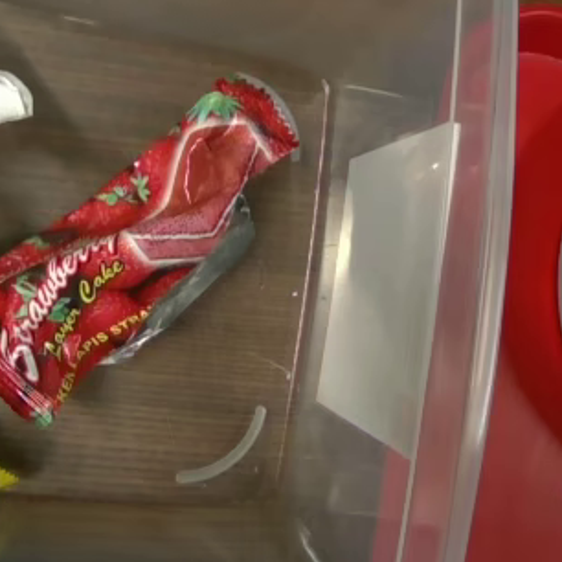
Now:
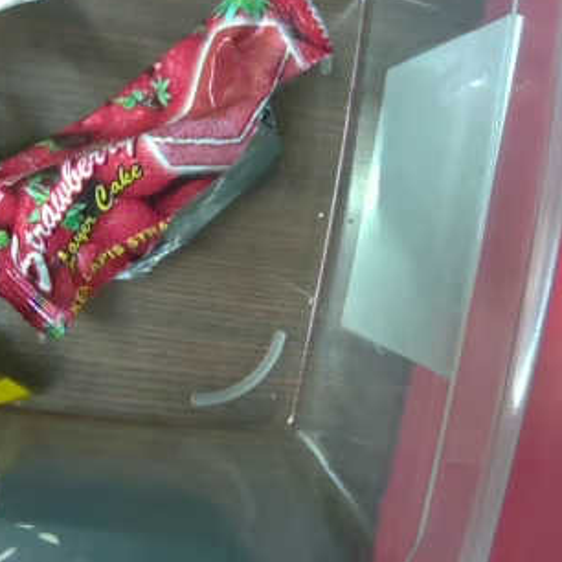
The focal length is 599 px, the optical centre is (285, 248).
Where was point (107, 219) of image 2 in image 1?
[91, 310]
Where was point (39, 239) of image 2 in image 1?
[27, 333]
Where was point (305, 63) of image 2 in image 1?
[274, 156]
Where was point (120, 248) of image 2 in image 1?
[104, 336]
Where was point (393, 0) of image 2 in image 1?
[355, 91]
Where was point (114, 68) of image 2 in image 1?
[98, 165]
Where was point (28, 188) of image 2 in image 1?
[16, 285]
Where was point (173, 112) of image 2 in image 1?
[152, 208]
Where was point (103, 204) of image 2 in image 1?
[87, 297]
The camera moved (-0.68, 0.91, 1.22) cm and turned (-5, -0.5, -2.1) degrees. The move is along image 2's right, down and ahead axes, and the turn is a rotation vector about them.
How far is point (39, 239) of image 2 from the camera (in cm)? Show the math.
In image 1: (27, 333)
Lens distortion: small
Corrected for the turn = (27, 333) rotated by (5, 0.5, 2.1) degrees = (33, 271)
Parallax in y = 271 - 239 = 32 px
Pixels from centre = 271 - 248 = 23 px
Depth = (focal length * move down - pixels from centre * move ahead) / parallax = (599 * 0.91 - 23 * 1.22) / 32 = (545.09 - 28.06) / 32 = 517.03 / 32 = 16.2 cm
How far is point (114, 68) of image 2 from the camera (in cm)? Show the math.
In image 1: (98, 165)
Lens distortion: small
Corrected for the turn = (98, 165) rotated by (5, 0.5, 2.1) degrees = (105, 104)
Parallax in y = 104 - 68 = 36 px
Pixels from centre = 104 - 248 = -144 px
Depth = (focal length * move down - pixels from centre * move ahead) / parallax = (599 * 0.91 - (-144) * 1.22) / 36 = (545.09 - (-175.68)) / 36 = 720.77 / 36 = 20.0 cm
